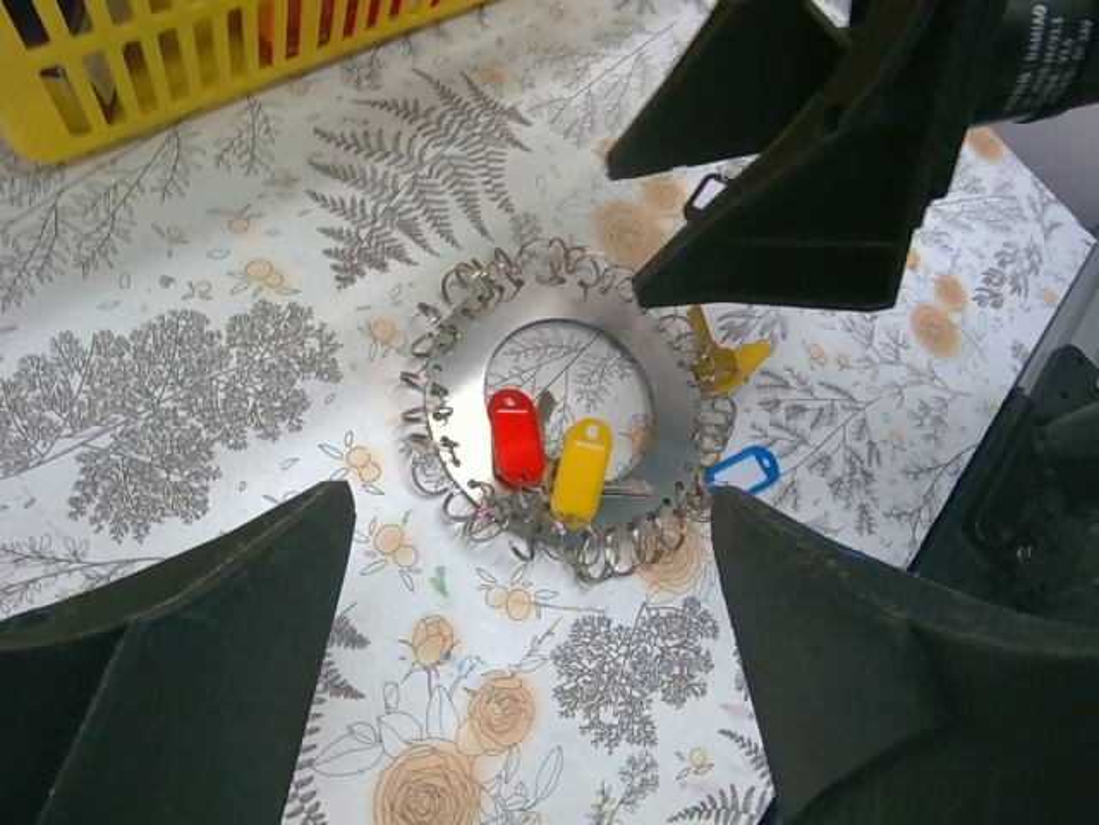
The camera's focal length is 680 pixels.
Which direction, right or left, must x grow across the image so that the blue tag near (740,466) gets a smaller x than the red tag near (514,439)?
left
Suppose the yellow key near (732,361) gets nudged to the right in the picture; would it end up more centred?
no
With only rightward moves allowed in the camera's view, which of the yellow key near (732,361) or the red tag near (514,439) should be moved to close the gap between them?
the red tag
